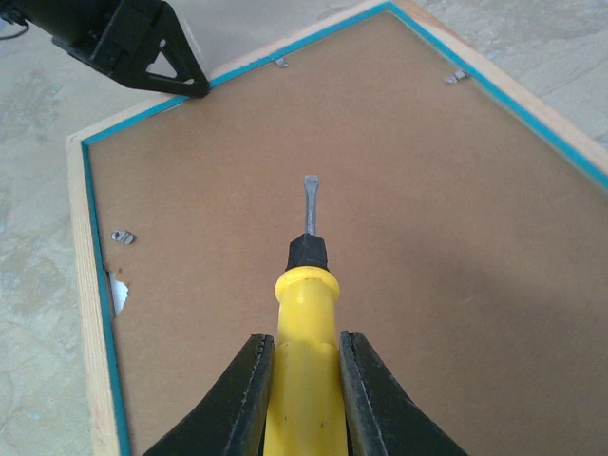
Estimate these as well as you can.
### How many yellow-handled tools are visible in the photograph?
One

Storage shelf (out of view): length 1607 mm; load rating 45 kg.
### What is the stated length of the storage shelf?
The stated length of the storage shelf is 1607 mm.

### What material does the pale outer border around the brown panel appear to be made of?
Wood

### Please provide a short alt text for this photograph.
A gripper holds a yellow-handled tool with a metal tip above a brown panel edged in blue and pale wood.

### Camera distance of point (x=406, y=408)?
~61 mm

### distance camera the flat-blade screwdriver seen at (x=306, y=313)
~96 mm

